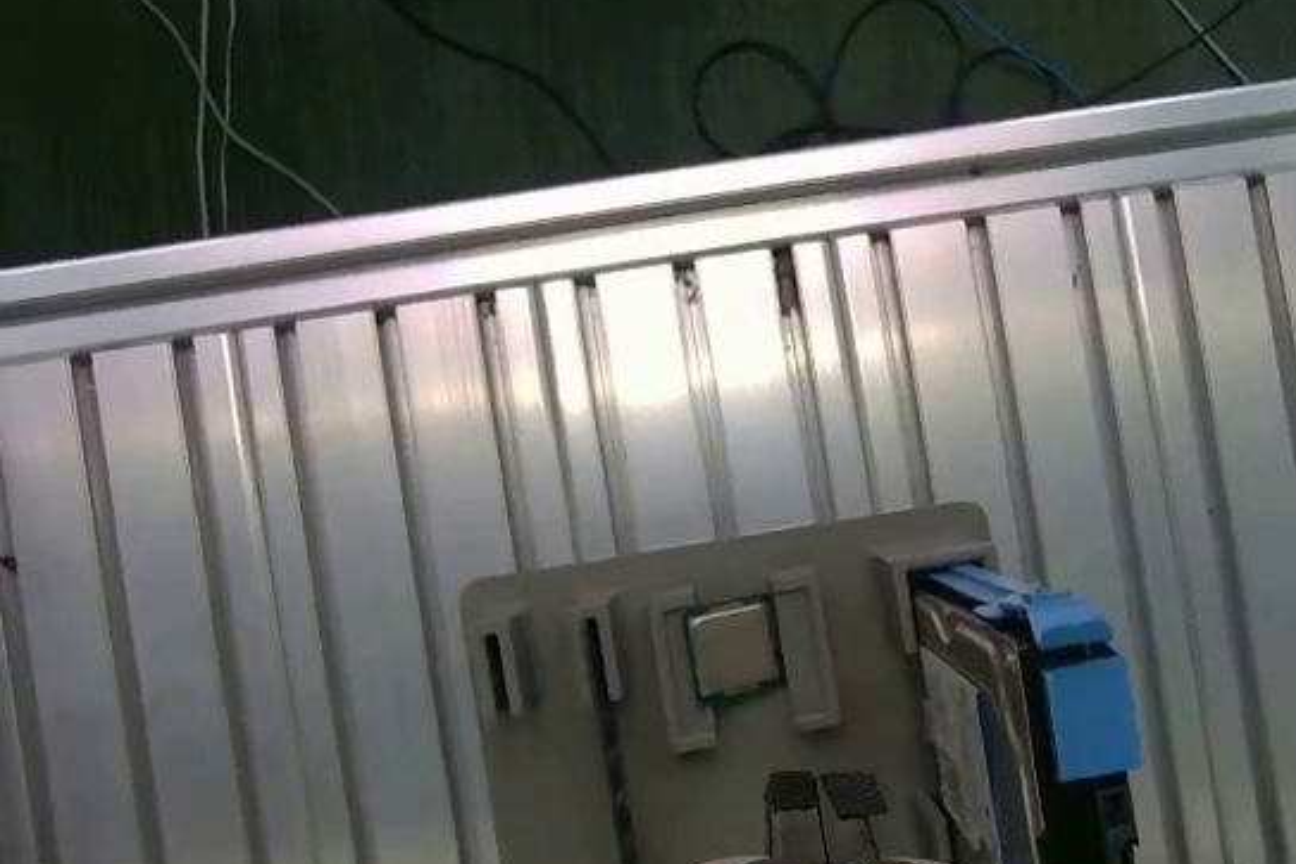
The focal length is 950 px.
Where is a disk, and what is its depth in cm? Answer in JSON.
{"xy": [1032, 705], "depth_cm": 22.2}
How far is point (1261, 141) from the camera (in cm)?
38.9
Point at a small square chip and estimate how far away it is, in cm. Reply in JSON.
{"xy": [727, 648], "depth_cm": 35.6}
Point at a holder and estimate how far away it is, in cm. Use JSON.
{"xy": [551, 822], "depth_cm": 36.1}
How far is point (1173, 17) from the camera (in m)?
1.26
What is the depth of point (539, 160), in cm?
121.4
